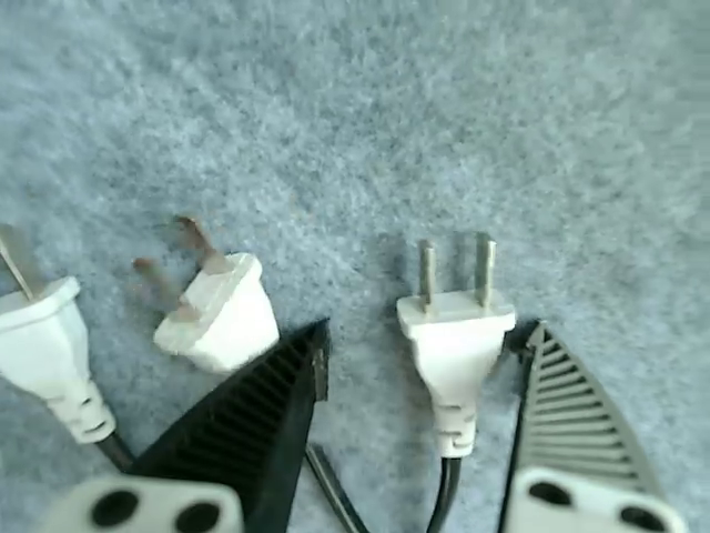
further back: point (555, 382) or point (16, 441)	point (16, 441)
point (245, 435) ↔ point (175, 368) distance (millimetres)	40
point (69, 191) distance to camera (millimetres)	105
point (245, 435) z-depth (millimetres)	91
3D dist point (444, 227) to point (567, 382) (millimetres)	40
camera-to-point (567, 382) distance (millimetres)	100
